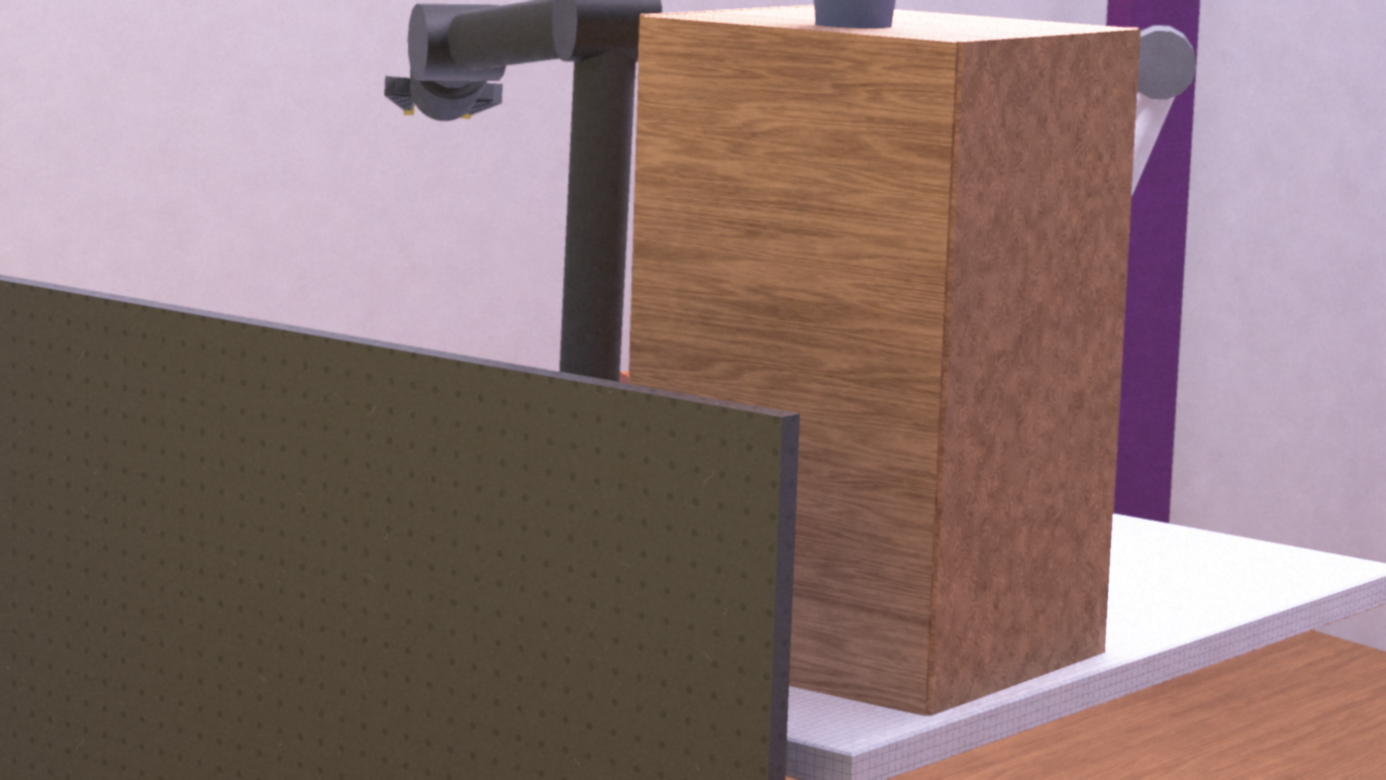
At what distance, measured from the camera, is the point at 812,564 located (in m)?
2.561

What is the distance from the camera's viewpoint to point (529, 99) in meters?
6.011

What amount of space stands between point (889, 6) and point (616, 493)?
17.60 inches

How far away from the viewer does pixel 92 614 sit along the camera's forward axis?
8.983ft

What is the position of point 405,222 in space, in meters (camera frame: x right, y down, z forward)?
(-0.501, -0.292, 5.899)

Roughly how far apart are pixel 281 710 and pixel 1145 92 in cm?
104.5

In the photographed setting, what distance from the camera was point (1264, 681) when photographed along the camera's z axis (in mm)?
5930

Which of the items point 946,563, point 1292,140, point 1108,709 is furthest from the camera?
point 1292,140

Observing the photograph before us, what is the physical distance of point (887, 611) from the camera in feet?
8.283

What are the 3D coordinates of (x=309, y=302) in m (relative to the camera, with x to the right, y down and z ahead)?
(-0.658, -0.150, 5.810)

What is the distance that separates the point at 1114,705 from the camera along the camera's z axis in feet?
18.833

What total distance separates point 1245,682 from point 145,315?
3.594 m

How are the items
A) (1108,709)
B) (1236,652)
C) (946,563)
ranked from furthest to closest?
(1108,709) → (1236,652) → (946,563)

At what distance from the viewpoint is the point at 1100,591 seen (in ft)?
8.867

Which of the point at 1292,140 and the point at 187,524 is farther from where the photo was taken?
the point at 1292,140

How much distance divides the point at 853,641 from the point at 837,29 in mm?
459

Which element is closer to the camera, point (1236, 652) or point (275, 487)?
point (275, 487)

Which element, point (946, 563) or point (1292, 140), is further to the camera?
point (1292, 140)

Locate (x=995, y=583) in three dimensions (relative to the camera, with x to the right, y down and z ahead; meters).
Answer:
(0.229, 0.147, 2.568)

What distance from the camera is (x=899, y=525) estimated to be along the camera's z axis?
2509 mm

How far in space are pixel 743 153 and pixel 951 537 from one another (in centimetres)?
32.9

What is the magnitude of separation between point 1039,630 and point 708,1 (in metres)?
3.698

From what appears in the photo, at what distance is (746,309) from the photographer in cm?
256.8
